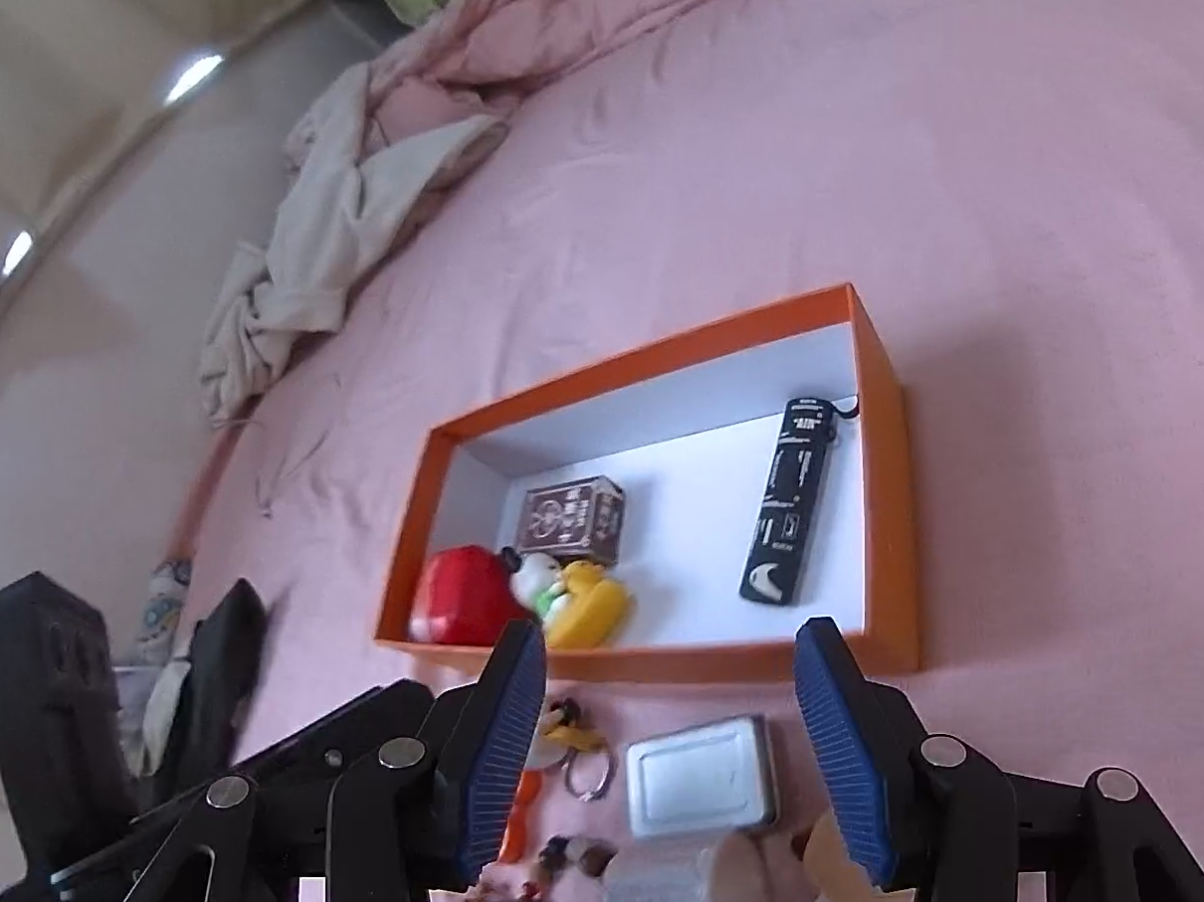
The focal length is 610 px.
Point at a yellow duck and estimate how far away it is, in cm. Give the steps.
Position in the image: (586, 615)
Edge pixels: (557, 599), (620, 620)
Apparent span = √((620 − 557)² + (620 − 599)²) = 66 px
Real span ≈ 2.9 cm
Distance = focal length × real span / apparent span = 610 × 2.9 / 66 = 26.8 cm
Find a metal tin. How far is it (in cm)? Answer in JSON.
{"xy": [707, 776], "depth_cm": 19.5}
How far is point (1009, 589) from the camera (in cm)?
18.0
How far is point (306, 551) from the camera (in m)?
0.53
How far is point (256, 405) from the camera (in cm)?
91.3
